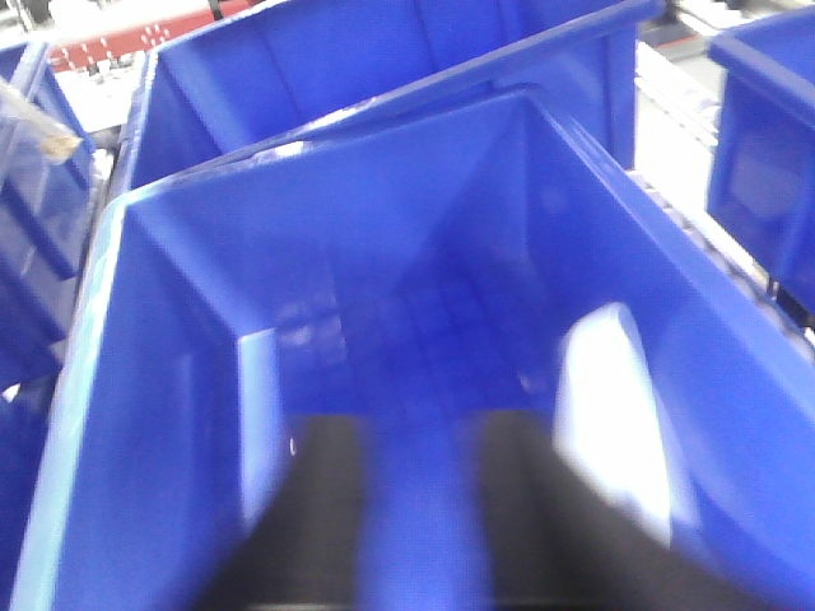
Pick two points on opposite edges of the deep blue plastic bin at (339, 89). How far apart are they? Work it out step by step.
Physical size ≈ 48.9 cm
Endpoints: (134, 100), (631, 74)
Size in the image = √((631 − 134)² + (100 − 74)²) = 498 px
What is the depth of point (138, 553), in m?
0.343
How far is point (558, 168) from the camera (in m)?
0.464
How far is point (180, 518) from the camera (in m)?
0.411
